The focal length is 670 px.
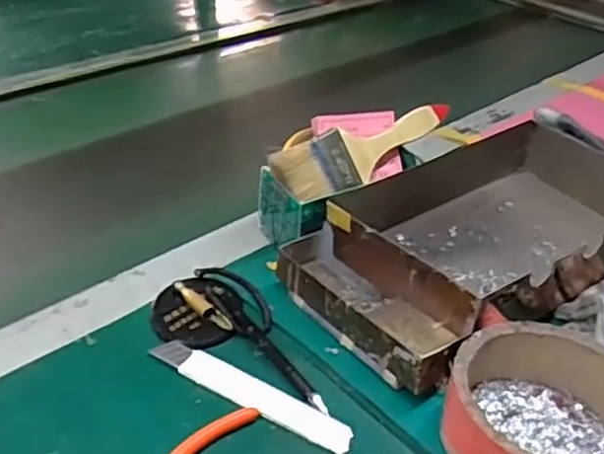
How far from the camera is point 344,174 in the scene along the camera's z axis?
0.59 m

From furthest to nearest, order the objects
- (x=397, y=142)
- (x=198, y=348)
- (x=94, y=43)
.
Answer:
(x=94, y=43), (x=397, y=142), (x=198, y=348)

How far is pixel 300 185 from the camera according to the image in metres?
0.56

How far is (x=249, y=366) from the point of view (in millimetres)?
478

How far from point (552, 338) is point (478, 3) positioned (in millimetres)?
996

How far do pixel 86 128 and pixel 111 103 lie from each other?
77 mm

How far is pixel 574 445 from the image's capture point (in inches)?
16.62

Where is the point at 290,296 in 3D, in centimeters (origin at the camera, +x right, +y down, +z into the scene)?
(-0.9, 5.6, 54.1)

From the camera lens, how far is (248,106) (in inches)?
33.32

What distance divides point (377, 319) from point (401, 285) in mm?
36

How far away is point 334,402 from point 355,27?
1038 mm

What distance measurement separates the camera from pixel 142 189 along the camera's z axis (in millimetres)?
707

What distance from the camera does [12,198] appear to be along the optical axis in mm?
658

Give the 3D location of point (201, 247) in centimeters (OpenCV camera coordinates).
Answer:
(-8.8, 1.8, 59.0)

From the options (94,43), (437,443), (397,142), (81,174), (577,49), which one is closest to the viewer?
(437,443)

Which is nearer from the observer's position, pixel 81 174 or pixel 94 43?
pixel 81 174

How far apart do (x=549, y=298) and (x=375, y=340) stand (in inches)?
6.37

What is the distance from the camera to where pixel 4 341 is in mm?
497

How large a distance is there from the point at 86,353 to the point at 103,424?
62mm

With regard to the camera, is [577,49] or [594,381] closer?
[594,381]

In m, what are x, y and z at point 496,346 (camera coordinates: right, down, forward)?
(0.135, 0.083, 0.462)

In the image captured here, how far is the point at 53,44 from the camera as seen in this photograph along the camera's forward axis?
101.9 centimetres

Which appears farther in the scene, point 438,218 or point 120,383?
point 438,218
